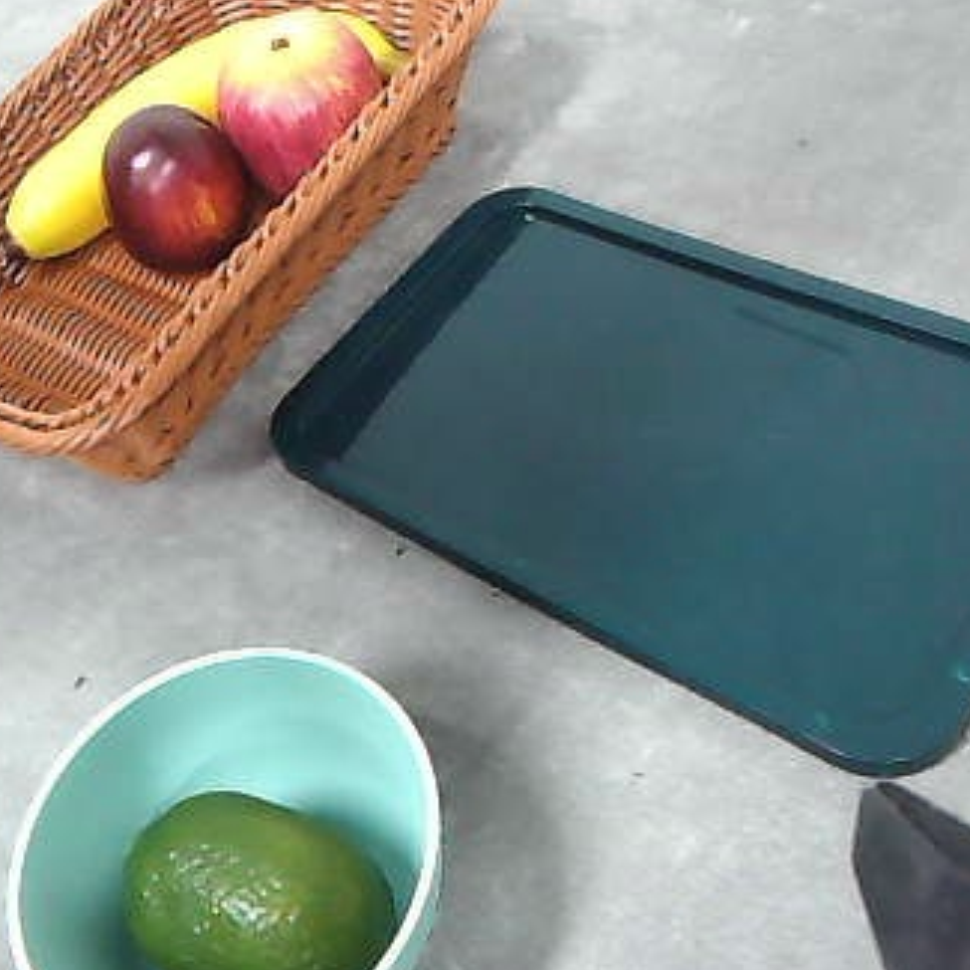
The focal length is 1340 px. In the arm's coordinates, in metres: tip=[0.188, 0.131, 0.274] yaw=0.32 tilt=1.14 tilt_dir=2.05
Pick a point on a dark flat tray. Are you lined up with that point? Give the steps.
Dark flat tray: pixel (729, 464)
Spot straight below the gripper: below the picture
Error right in the picture ≈ 0.052 m
Error up in the picture ≈ 0.252 m
Picture right, in the arm's axes = (cos(yaw), sin(yaw)) = (cos(0.32), sin(0.32)) = (0.949, 0.315)
Picture up, in the arm's axes = (-sin(yaw), cos(yaw)) = (-0.315, 0.949)
Move = error right × picture right + error up × picture up = 0.052 × (0.949, 0.315) + 0.252 × (-0.315, 0.949) = (-0.030, 0.256) m
Goal = tip + move = (0.188, 0.131) + (-0.030, 0.256) = (0.158, 0.387) m
Distance to move = √((-0.030)² + 0.256²) = 0.258 m
Lined up (within 0.02 m)? 0.258 ≥ 0.02, so no
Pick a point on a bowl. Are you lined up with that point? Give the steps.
Bowl: pixel (67, 947)
Spot straight below the gripper: below the picture
Error right in the picture ≈ -0.144 m
Error up in the picture ≈ 0.093 m
Picture right, in the arm's axes = (cos(yaw), sin(yaw)) = (cos(0.32), sin(0.32)) = (0.949, 0.315)
Picture up, in the arm's axes = (-sin(yaw), cos(yaw)) = (-0.315, 0.949)
Move = error right × picture right + error up × picture up = -0.144 × (0.949, 0.315) + 0.093 × (-0.315, 0.949) = (-0.166, 0.043) m
Goal = tip + move = (0.188, 0.131) + (-0.166, 0.043) = (0.022, 0.174) m
Distance to move = √((-0.166)² + 0.043²) = 0.171 m
Lined up (within 0.02 m)? 0.171 ≥ 0.02, so no
